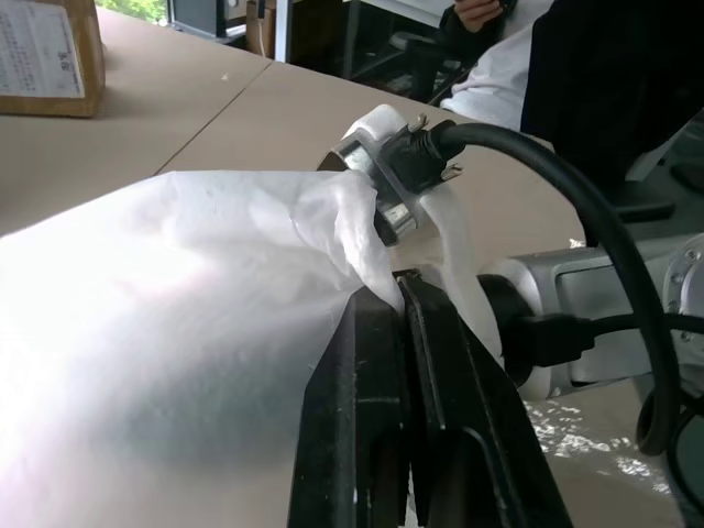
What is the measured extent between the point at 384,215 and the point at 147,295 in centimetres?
5.6

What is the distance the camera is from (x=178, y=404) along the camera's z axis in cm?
8.6

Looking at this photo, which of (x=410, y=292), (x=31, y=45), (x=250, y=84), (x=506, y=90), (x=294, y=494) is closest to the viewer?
(x=294, y=494)

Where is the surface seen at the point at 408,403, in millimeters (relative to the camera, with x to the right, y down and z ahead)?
(8, 20, 61)

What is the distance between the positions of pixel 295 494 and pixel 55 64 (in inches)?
15.81

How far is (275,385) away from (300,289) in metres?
0.02

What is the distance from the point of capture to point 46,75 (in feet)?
1.09

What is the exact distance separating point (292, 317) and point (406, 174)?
43mm

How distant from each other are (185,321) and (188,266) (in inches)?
0.50

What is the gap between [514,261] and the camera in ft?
0.58

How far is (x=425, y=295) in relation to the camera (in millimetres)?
82

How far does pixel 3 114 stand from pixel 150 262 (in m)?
0.36

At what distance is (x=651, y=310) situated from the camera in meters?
0.10

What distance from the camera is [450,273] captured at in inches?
4.22

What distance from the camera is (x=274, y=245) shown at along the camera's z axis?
98mm

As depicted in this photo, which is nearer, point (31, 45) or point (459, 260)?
point (459, 260)

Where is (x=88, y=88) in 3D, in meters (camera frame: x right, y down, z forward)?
(-0.220, -0.145, 0.354)

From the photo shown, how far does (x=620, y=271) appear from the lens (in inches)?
3.86

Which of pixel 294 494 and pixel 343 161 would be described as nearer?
pixel 294 494

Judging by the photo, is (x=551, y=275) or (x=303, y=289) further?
(x=551, y=275)

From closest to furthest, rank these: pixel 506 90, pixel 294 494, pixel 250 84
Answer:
pixel 294 494
pixel 250 84
pixel 506 90

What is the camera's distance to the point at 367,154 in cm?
10.6

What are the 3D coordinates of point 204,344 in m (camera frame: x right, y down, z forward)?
(-0.031, 0.017, 0.090)
